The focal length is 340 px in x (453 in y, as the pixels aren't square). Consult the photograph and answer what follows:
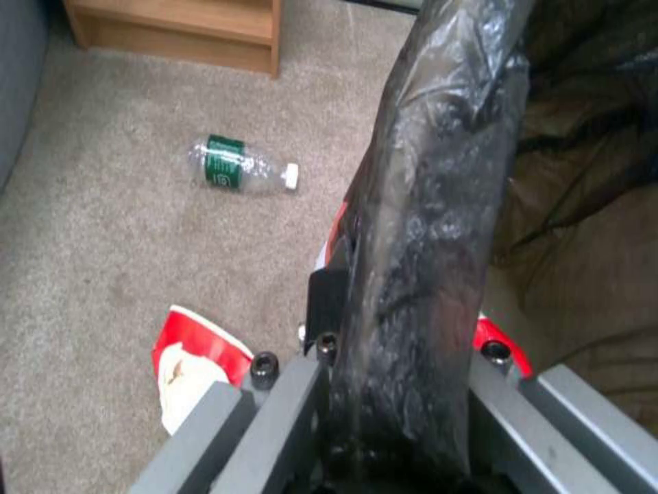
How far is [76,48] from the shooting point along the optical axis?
24.76 inches

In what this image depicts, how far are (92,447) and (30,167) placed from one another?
354 millimetres

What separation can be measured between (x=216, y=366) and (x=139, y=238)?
211mm

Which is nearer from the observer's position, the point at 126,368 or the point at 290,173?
the point at 126,368

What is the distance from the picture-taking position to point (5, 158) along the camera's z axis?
0.49 m

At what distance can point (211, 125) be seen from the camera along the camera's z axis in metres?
0.62

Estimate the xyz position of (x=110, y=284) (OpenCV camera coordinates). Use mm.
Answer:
(-304, 35, 459)

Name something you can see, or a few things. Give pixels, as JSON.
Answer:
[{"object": "dark liner", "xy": [424, 226]}, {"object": "clear bottle", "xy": [241, 165]}]

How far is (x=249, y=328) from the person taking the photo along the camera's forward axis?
0.47 metres

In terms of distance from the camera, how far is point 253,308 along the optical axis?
479 millimetres

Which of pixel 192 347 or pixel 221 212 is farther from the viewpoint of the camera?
pixel 221 212

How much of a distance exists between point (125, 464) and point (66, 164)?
1.224 feet

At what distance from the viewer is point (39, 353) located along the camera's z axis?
16.12 inches

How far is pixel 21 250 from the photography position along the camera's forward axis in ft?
1.50

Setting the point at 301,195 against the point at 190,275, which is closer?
the point at 190,275

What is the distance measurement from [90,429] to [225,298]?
0.19 meters

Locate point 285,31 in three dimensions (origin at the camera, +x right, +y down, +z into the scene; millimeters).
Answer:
(-102, -395, 794)

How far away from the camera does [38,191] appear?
497 mm
